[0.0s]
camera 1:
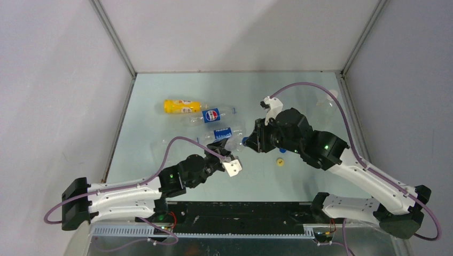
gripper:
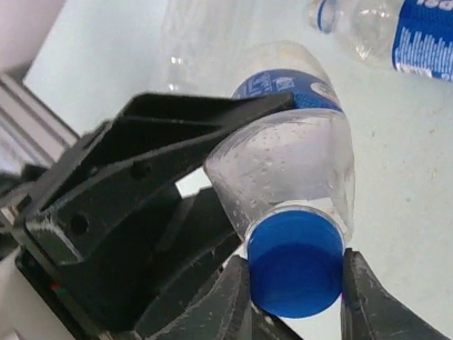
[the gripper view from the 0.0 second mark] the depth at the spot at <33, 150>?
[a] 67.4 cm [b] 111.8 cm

[a]

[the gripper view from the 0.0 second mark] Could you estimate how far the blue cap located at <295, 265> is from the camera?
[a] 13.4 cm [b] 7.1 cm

[a]

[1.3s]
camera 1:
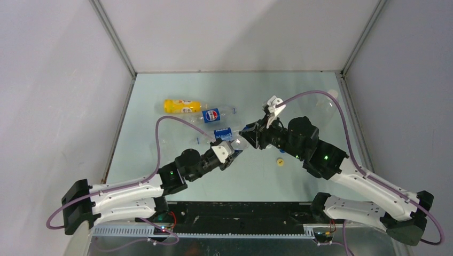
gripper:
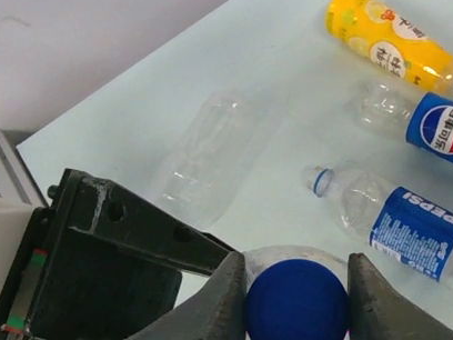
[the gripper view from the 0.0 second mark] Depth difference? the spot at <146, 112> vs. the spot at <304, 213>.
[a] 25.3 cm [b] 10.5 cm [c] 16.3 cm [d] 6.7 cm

[b]

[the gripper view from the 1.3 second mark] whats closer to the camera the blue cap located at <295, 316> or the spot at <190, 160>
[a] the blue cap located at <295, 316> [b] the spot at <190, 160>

[a]

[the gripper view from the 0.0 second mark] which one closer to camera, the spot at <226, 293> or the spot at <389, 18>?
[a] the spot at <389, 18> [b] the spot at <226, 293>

[b]

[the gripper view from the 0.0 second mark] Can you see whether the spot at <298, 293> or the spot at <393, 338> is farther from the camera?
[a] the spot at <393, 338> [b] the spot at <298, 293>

[b]

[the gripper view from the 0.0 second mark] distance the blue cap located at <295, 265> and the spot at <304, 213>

1.6 cm.

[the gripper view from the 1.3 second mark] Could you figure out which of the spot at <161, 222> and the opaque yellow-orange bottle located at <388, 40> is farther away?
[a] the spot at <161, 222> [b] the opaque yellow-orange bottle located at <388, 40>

[b]

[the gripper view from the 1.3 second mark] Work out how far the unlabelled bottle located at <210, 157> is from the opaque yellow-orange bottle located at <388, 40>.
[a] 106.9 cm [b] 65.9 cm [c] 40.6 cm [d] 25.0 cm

[d]

